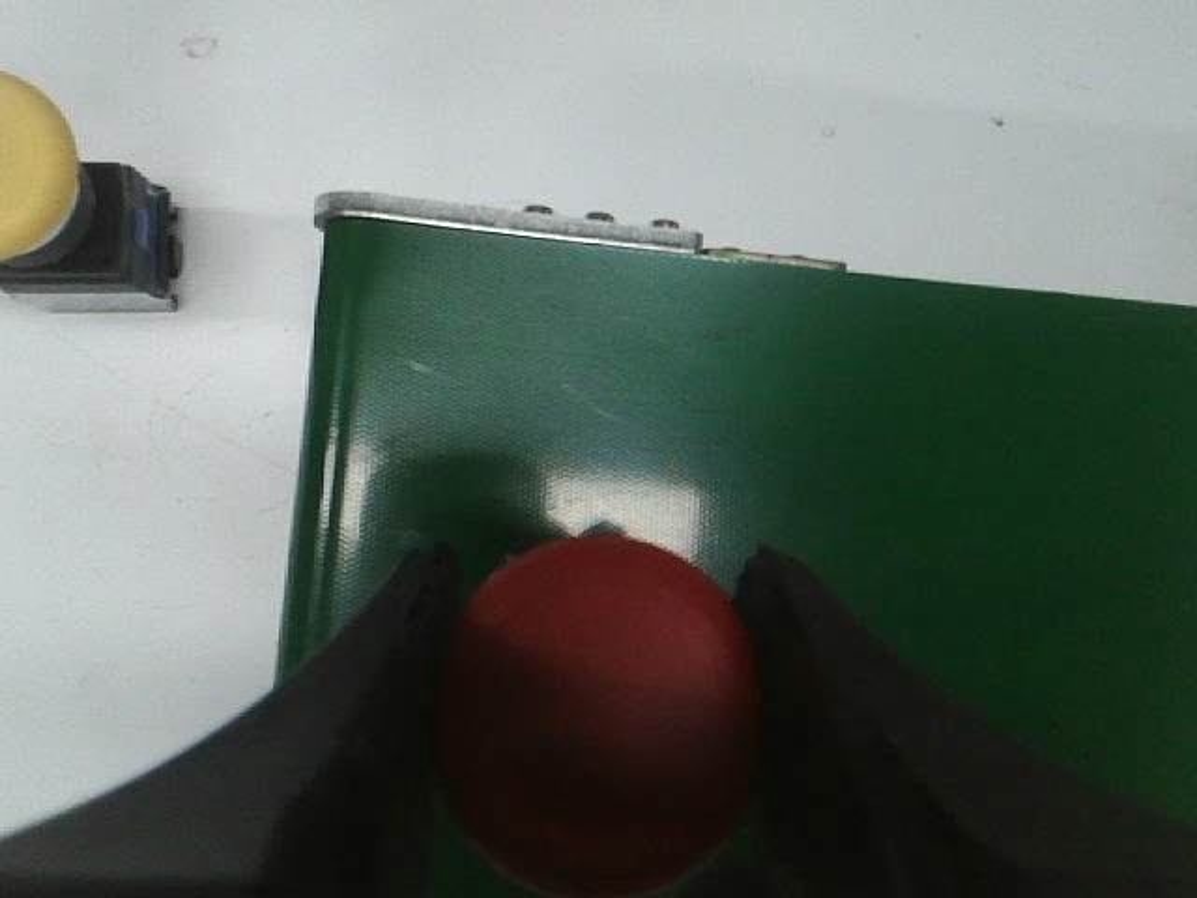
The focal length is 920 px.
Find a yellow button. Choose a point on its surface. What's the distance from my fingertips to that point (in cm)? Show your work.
Where the fingertips would meet: pixel (597, 673), depth ≈ 11.6 cm
Yellow button: pixel (40, 158), depth ≈ 17.9 cm
Forward = object depth − fingertip depth = 17.9 − 11.6 = 6.3 cm
Right of the fingertips ≈ -10.7 cm
Down from the fingertips ≈ -8.2 cm
Distance = √(forward² + right² + down²) = √(6.3² + (-10.7)² + (-8.2)²) = 14.9 cm
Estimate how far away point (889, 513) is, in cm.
19.8
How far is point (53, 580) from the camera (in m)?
0.241
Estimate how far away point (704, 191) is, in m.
0.276
